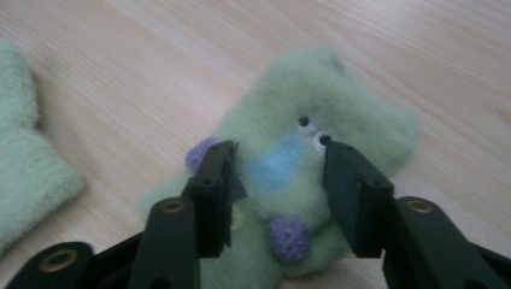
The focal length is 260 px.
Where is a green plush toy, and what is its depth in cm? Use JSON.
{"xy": [307, 106], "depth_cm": 11.6}
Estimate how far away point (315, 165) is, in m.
0.09
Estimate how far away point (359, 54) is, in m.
0.14
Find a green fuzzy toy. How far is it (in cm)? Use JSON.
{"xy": [41, 182], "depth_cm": 12.3}
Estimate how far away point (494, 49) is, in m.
0.14
